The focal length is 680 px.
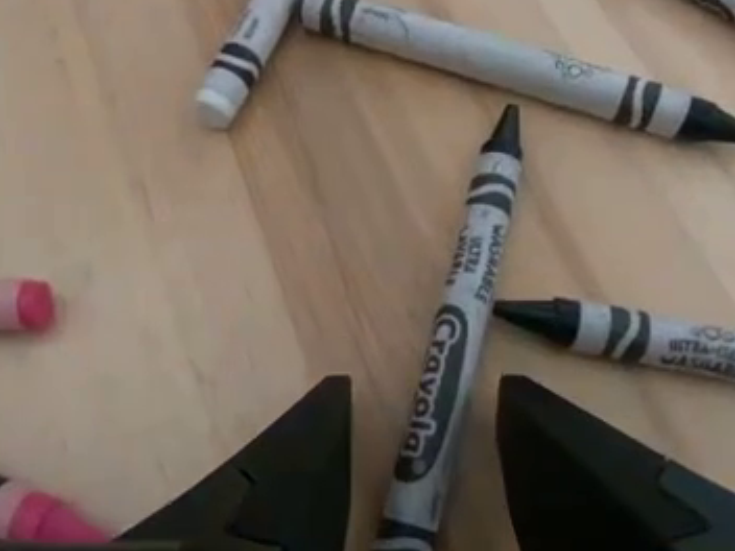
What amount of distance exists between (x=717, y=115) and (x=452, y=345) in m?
0.07

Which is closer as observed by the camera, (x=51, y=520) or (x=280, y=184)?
(x=51, y=520)

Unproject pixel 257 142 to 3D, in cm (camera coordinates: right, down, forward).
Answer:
(-2.1, -2.5, 12.9)

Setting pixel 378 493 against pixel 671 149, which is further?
pixel 671 149

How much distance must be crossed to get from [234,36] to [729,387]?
0.359 feet

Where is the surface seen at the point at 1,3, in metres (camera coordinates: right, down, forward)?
(-0.077, -0.057, 0.142)

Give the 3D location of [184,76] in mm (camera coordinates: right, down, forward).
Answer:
(-36, -40, 135)

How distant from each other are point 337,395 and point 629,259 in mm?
60

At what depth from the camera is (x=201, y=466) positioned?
107mm

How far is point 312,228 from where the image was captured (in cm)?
12.3

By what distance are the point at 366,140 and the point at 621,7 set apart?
63mm

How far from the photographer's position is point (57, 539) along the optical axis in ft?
0.32

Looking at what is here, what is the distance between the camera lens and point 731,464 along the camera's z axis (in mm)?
107

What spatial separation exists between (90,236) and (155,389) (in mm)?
31

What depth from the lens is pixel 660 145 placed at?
0.13m

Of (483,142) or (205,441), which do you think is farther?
(483,142)

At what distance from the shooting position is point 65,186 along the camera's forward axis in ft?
0.41

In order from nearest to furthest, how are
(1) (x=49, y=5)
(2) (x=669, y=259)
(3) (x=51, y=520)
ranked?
(3) (x=51, y=520), (2) (x=669, y=259), (1) (x=49, y=5)

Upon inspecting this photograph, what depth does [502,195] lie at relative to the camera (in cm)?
12.0

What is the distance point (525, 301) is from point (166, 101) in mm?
79

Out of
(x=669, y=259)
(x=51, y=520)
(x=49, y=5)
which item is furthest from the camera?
(x=49, y=5)

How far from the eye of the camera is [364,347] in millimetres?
114

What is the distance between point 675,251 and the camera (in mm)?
121
